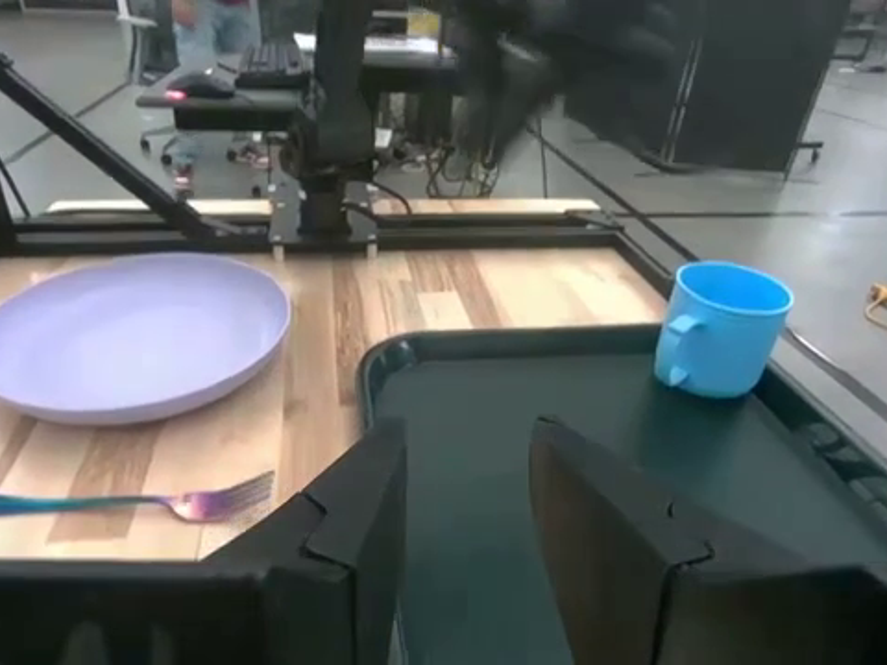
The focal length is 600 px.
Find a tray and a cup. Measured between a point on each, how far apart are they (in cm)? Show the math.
Tray: at (751, 453), depth: about 44.1 cm
Cup: at (706, 329), depth: about 46.2 cm
Offset across the image: about 9.5 cm
Depth offset = 46.2 - 44.1 = 2.1 cm
Total distance = sqrt(offset across the image^2 + depth offset^2) = sqrt(9.5^2 + 2.1^2) = 9.7 cm
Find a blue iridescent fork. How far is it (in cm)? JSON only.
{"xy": [196, 507], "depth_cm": 37.4}
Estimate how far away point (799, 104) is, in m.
3.537
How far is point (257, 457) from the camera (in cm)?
41.7
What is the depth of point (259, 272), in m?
0.588
